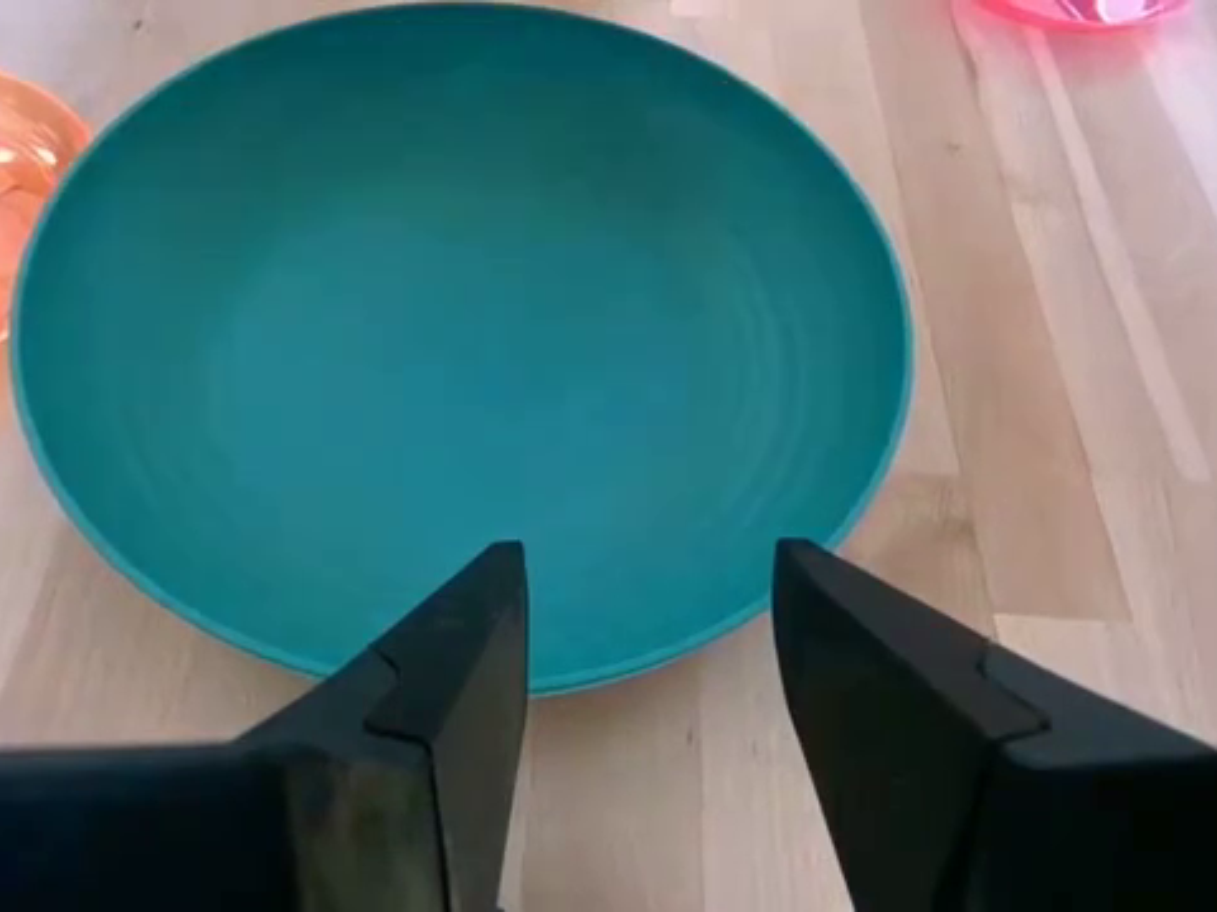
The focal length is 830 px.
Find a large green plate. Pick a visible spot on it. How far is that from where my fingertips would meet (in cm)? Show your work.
Where the fingertips would meet: pixel (644, 600), depth ≈ 10.9 cm
Large green plate: pixel (460, 290), depth ≈ 27.9 cm
Ahead = object depth - fingertip depth = 27.9 - 10.9 = 17.0 cm
Right of the fingertips ≈ -4.6 cm
Down from the fingertips ≈ -7.6 cm
Total distance = sqrt(ahead^2 + right^2 + down^2) = sqrt(17.0^2 + (-4.6)^2 + (-7.6)^2) = 19.2 cm
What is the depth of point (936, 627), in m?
0.078
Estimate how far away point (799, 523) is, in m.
0.215
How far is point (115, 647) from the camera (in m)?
0.222
